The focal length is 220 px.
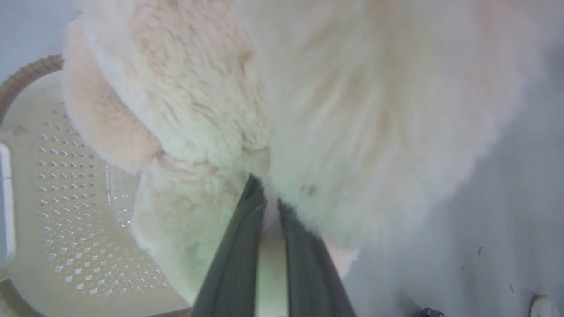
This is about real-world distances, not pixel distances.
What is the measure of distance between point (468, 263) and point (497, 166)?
0.282 metres

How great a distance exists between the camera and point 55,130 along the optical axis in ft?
0.693

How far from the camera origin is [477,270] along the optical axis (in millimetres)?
497

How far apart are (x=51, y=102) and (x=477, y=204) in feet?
2.663

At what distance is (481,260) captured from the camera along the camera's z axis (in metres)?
0.504

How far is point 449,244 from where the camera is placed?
47.8 cm

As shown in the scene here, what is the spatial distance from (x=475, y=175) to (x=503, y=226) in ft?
0.571

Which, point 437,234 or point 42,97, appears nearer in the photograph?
point 42,97

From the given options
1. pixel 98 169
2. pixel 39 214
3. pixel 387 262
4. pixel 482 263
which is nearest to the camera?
pixel 39 214

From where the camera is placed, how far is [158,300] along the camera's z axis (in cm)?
18.6

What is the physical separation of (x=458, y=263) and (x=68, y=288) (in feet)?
2.274

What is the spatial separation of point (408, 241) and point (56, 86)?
596mm

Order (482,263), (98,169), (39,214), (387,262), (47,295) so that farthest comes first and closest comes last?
(482,263) > (387,262) > (98,169) > (39,214) > (47,295)

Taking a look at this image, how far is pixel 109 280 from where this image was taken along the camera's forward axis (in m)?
0.209

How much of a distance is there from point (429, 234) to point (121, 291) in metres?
0.551

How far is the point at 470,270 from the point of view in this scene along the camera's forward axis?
0.489m

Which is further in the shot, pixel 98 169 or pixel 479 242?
pixel 479 242

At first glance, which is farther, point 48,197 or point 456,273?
point 456,273

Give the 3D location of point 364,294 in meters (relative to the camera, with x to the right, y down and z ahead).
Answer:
(0.164, 0.268, 0.399)

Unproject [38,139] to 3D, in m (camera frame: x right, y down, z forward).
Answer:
(-0.226, -0.013, 0.194)

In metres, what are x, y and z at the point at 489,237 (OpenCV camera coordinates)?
(0.545, 0.217, 0.522)

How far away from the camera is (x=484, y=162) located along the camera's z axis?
1.780 feet

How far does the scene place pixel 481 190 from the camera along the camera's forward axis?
20.96 inches
